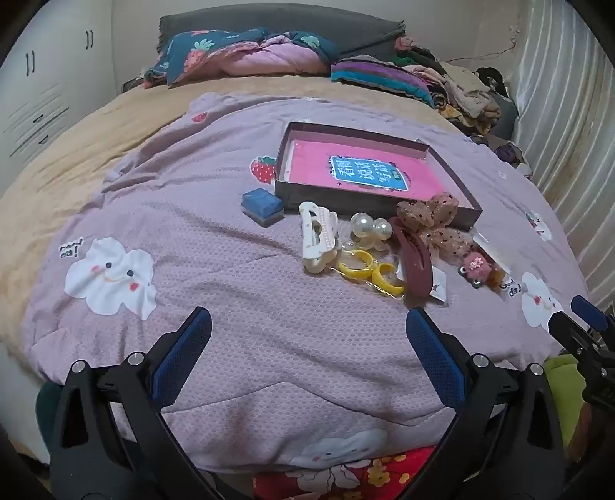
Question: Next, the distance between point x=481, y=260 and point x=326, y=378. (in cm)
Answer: 22.3 cm.

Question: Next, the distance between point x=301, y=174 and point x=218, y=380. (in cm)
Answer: 29.1 cm.

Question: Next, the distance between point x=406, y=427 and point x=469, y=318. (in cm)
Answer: 13.3 cm.

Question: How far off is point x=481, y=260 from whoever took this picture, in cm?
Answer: 23.0 cm.

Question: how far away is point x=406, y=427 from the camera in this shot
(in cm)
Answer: 14.6 cm.

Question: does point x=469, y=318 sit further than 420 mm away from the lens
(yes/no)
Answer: No.

